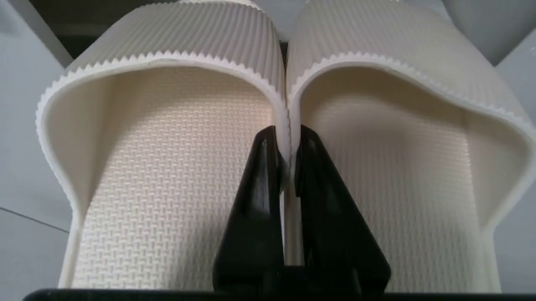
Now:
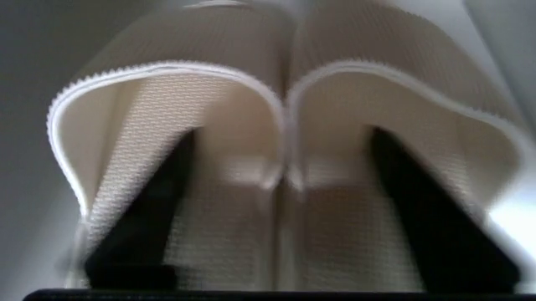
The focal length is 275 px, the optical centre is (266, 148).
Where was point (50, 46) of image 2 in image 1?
out of view
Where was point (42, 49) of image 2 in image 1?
out of view
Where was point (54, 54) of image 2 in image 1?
out of view
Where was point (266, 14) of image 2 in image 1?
out of view
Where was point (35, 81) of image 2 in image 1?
out of view
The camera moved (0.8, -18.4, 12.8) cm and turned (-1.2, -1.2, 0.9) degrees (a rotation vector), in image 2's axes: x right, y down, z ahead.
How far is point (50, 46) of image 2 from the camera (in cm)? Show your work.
In image 1: out of view, so can't triangulate
Estimated depth ≈ 23.1 cm
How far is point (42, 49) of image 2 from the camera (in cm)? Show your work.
In image 1: out of view, so can't triangulate
Estimated depth ≈ 23.0 cm
